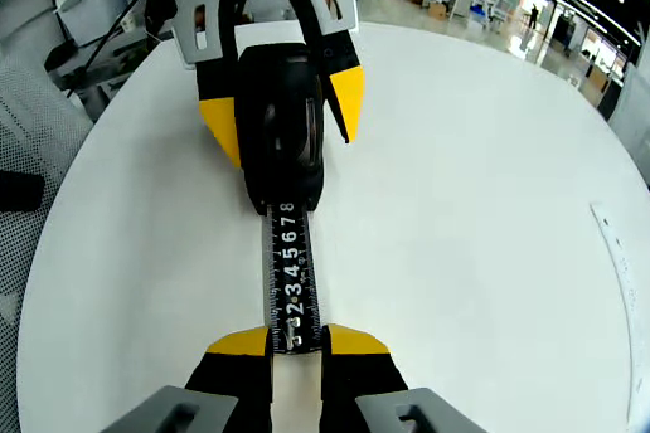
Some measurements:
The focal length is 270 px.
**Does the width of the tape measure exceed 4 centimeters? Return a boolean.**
False

